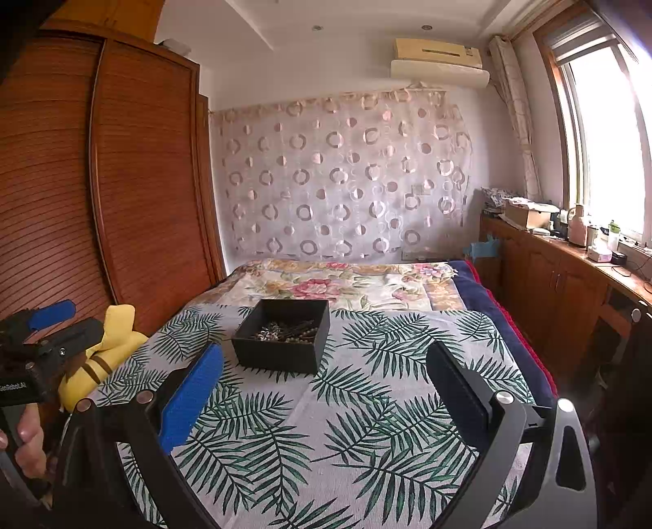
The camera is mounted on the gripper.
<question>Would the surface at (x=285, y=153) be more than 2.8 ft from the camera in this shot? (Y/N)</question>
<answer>Y</answer>
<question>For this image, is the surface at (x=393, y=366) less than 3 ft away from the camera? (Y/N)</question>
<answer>Y</answer>
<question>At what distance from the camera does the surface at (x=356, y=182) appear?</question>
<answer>6.6 ft</answer>
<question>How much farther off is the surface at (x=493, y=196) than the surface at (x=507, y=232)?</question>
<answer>0.7 ft</answer>
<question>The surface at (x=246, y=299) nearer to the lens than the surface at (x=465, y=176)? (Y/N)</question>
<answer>Y</answer>
